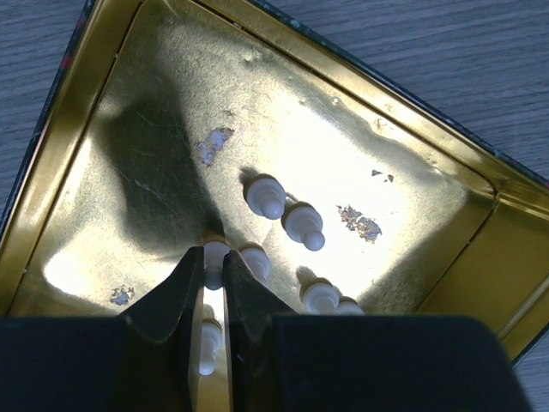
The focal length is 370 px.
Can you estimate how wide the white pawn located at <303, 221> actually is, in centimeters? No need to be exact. approximately 2 cm
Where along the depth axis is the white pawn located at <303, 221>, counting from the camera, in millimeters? approximately 154 mm
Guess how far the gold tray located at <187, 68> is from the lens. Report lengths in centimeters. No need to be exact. approximately 14 cm
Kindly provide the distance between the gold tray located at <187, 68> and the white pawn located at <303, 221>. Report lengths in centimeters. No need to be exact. approximately 8 cm
